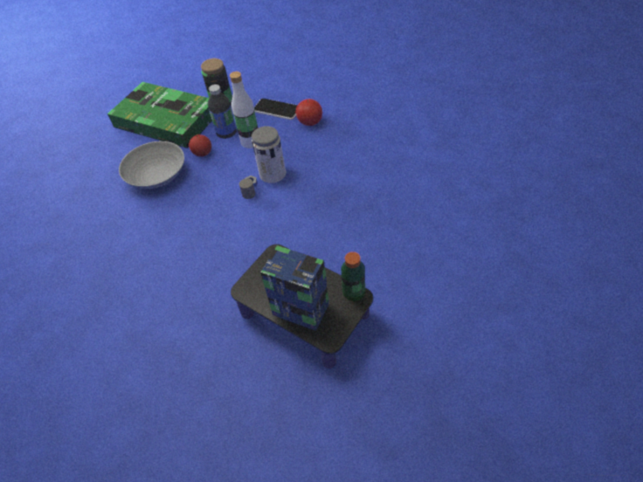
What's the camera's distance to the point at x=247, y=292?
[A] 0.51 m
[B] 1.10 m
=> B
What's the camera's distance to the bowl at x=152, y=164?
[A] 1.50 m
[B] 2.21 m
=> A
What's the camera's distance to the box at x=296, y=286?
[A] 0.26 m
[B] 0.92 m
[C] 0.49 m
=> B
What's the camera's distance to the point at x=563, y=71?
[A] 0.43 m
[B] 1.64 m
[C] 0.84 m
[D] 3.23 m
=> B
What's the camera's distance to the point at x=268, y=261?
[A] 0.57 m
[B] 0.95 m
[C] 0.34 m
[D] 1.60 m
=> B
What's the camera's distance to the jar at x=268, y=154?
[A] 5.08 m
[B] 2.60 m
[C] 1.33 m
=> C
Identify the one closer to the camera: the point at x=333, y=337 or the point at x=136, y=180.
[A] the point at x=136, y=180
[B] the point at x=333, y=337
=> B
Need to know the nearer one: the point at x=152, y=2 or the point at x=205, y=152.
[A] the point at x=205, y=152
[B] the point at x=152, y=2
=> A
